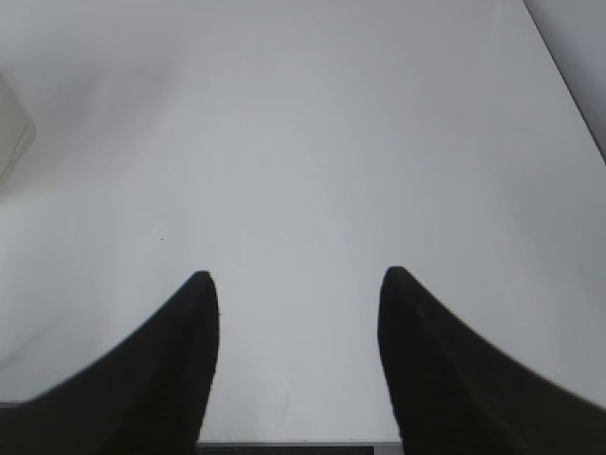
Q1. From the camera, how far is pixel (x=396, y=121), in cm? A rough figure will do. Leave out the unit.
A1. 43

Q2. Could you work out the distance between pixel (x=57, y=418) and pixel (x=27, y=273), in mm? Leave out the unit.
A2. 321

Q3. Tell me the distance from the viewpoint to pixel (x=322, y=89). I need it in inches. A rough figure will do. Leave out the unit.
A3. 18

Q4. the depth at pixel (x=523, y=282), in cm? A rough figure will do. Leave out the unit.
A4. 34

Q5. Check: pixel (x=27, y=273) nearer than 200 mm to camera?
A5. Nope.

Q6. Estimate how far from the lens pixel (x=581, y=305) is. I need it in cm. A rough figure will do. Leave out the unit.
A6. 33

